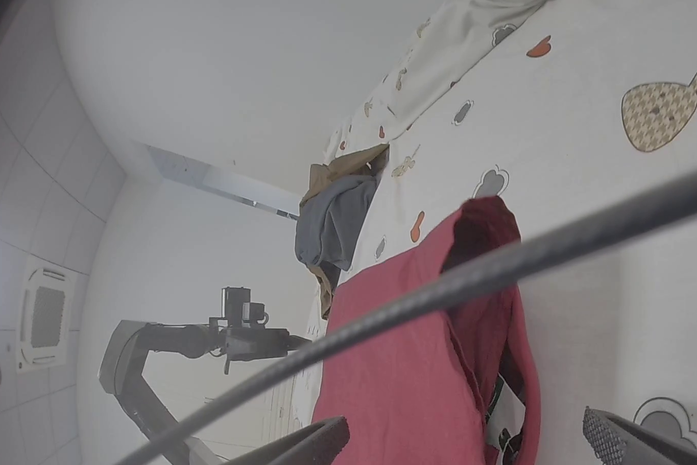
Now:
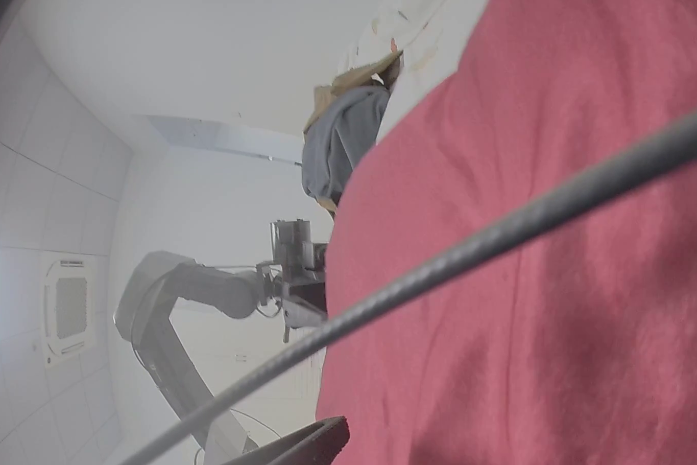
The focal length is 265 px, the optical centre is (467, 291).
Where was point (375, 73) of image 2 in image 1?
[365, 162]
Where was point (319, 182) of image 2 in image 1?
[312, 252]
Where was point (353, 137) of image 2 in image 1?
[343, 219]
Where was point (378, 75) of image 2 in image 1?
[368, 163]
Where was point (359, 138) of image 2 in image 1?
[348, 221]
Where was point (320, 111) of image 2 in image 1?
[316, 190]
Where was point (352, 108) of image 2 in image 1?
[345, 193]
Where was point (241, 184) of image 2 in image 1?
[224, 227]
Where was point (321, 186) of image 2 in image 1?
[313, 256]
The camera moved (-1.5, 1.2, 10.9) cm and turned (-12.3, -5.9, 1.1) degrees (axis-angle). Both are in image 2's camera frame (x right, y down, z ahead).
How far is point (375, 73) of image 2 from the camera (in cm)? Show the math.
Match in image 1: (365, 162)
Lens distortion: too large to triangulate
Estimated depth: about 45.8 cm
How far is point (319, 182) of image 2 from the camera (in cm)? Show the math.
Match in image 1: (312, 252)
Lens distortion: too large to triangulate
Estimated depth: about 50.0 cm
